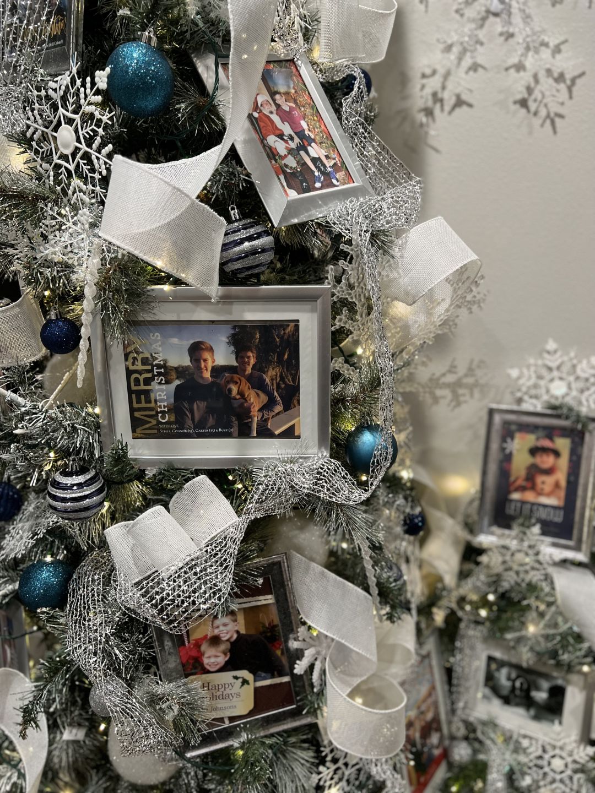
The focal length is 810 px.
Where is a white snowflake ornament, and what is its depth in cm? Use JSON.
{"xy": [70, 135], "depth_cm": 80.5}
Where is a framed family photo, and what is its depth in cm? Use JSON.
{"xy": [220, 376], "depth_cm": 85.6}
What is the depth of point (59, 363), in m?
0.911
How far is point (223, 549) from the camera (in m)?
0.816
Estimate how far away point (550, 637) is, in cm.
113.1
